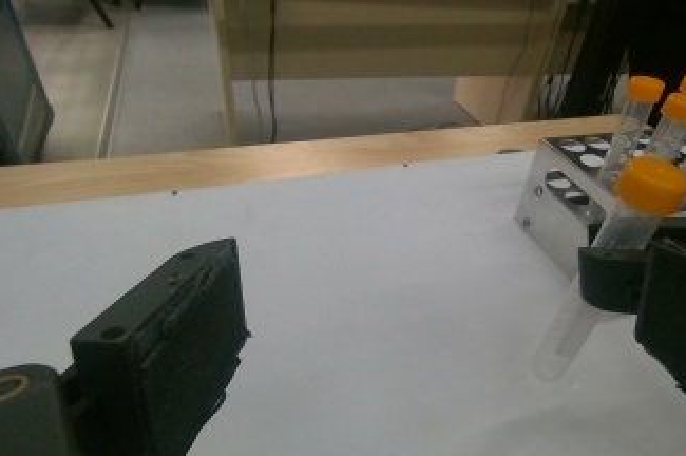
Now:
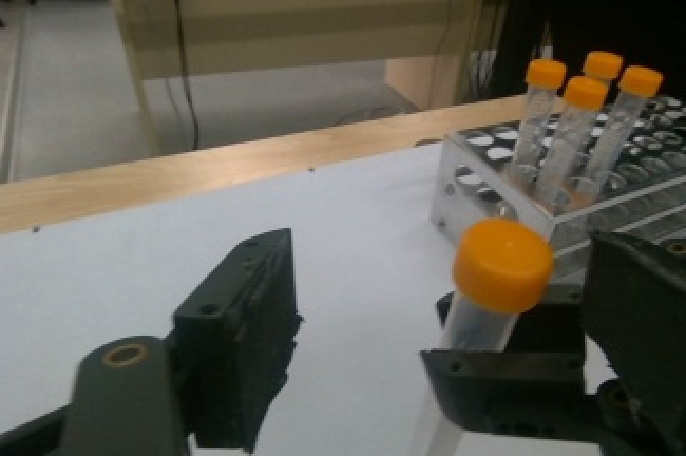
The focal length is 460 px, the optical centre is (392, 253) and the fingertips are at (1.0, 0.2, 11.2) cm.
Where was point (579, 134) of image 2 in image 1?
[670, 149]
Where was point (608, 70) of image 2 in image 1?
out of view
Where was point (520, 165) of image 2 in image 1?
[610, 172]
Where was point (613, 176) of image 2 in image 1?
out of view
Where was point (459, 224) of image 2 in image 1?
[543, 224]
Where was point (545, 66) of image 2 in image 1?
[645, 81]
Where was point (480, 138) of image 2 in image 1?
[573, 145]
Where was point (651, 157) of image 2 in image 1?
out of view
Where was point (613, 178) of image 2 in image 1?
out of view
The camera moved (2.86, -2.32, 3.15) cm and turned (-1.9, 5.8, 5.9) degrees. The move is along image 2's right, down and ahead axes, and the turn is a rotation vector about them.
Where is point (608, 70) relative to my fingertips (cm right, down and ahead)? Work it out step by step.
Same point in image 1: out of view, so can't triangulate
Depth ~ 28.2 cm
Right of the camera ~ 13.4 cm
Down from the camera ~ -11.3 cm
Offset = (right, down, depth) - fingertips = (13.4, -11.3, 28.2) - (1.0, 0.2, 11.2) = (12.4, -11.5, 17.0) cm
Would closing now pinch that exact spot? no
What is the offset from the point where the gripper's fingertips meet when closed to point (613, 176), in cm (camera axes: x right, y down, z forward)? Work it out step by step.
Same point in image 1: out of view, so can't triangulate
Depth ~ 28.5 cm
Right of the camera = (x - centre x) * depth / focal length = (613 - 392) * 28.5 / 460 = 13.7 cm
Down from the camera = (y - centre y) * depth / focal length = (176 - 253) * 28.5 / 460 = -4.8 cm
Offset = (right, down, depth) - fingertips = (13.7, -4.8, 28.5) - (1.0, 0.2, 11.2) = (12.7, -5.0, 17.3) cm
Would closing now pinch that exact spot? no
